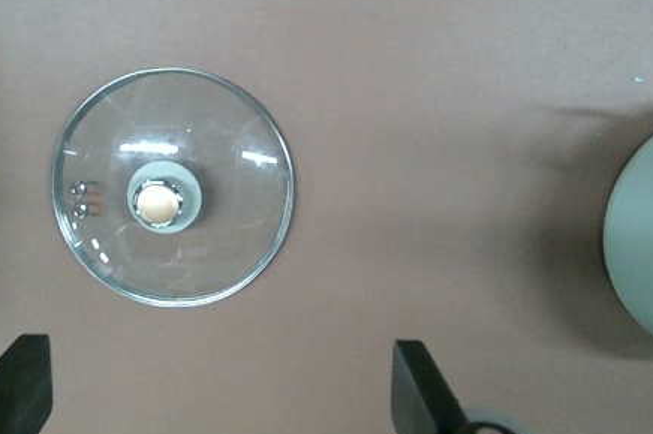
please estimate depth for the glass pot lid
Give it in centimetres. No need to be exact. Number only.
52
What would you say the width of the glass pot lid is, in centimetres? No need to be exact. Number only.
24
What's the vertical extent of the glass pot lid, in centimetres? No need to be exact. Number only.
6
